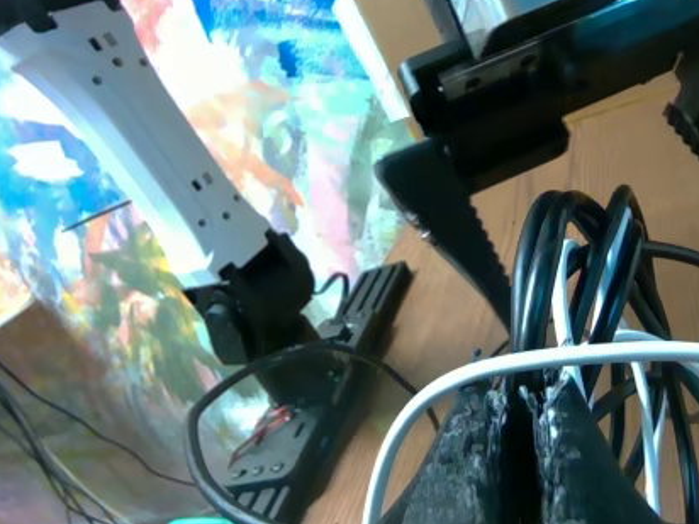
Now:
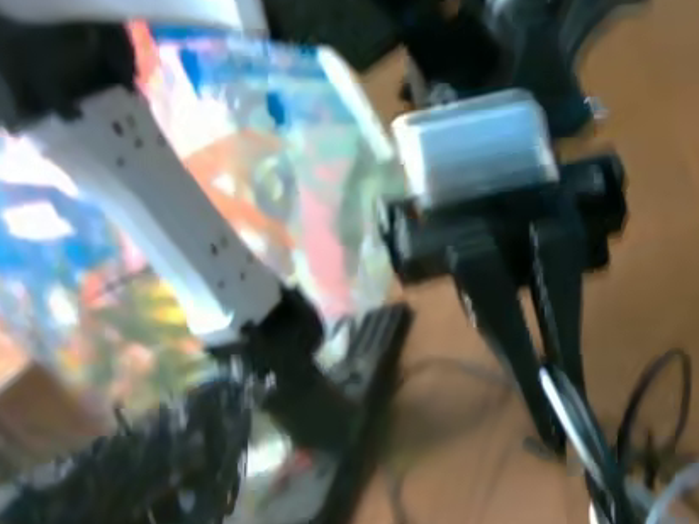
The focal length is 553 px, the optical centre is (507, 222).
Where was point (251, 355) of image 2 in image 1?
[232, 300]
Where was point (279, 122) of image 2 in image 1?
[290, 74]
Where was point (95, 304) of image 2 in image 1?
[99, 248]
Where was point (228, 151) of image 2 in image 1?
[237, 101]
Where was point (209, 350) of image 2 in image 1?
[186, 291]
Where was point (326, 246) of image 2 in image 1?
[332, 206]
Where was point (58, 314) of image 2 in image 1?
[62, 256]
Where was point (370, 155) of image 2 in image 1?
[382, 113]
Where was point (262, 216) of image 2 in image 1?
[269, 170]
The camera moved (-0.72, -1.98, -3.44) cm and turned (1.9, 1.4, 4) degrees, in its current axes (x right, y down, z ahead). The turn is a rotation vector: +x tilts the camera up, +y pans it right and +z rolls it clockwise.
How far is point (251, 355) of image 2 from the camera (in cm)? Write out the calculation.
Match in image 1: (232, 300)
Lens distortion: small
With the camera's turn undone = (232, 300) rotated by (-1.9, -1.4, -4) degrees = (220, 340)
Disparity in x = 220 − 251 = -31 px
Pixels from centre = 220 − 507 = -287 px
Depth = (focal length × move right − pixels from centre × move ahead) / disparity = (553 × (-0.72) − (-287) × (-3.44)) / (-31) = (-398.16 − 987.28) / (-31) = -1385.44 / (-31) = 44.7 cm
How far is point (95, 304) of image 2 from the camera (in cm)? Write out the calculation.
Match in image 1: (99, 248)
Lens distortion: small
With the camera's turn undone = (99, 248) rotated by (-1.9, -1.4, -4) degrees = (80, 297)
Disparity in x = 80 − 95 = -15 px
Pixels from centre = 80 − 507 = -427 px
Depth = (focal length × move right − pixels from centre × move ahead) / disparity = (553 × (-0.72) − (-427) × (-3.44)) / (-15) = (-398.16 − 1468.88) / (-15) = -1867.04 / (-15) = 124.5 cm
